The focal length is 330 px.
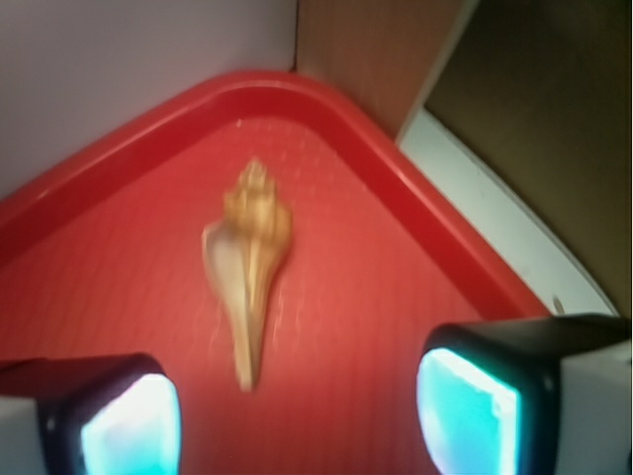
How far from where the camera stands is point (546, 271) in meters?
0.166

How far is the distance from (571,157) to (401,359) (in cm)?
11.9

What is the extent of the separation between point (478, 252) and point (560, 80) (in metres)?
0.079

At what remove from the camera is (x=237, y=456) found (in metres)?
0.130

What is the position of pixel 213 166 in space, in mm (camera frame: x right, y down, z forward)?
(-47, -41, 176)

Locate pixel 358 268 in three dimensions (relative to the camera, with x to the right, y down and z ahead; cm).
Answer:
(2.8, 1.3, 16.0)

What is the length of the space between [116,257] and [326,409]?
0.122m

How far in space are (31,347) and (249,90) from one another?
17.0 centimetres

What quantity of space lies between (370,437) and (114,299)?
0.431 ft

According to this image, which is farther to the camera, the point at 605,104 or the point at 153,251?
the point at 153,251

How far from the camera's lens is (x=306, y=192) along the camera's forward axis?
0.570 feet

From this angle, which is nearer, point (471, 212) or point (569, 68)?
point (569, 68)

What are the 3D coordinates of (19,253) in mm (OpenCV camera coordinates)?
(-143, 6, 155)

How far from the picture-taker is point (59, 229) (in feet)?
0.531

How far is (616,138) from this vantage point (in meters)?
0.115

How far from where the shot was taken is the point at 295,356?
0.145 m

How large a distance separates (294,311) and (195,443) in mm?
69

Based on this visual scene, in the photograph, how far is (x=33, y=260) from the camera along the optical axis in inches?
6.13

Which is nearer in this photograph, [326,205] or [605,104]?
[605,104]

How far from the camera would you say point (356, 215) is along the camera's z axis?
0.170 m

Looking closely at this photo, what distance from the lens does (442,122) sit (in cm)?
18.8
